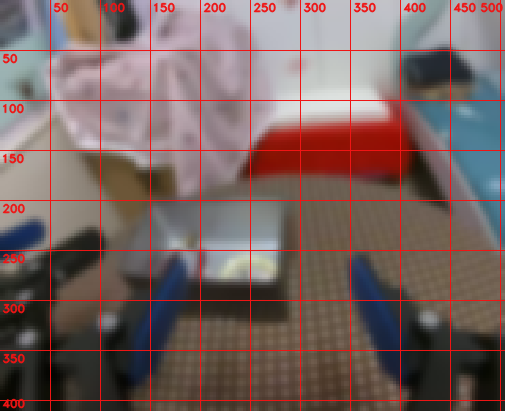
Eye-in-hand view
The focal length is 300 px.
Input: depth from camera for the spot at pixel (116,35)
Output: 105.9 cm
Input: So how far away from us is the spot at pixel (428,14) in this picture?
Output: 101.6 cm
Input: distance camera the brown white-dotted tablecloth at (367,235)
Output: 30.1 cm
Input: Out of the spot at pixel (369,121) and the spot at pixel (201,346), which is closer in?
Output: The spot at pixel (201,346)
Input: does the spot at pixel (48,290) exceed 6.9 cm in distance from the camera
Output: Yes
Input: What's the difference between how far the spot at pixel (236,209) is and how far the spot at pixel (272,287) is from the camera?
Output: 8.1 cm
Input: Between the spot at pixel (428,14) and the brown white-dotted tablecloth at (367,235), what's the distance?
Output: 138.4 cm
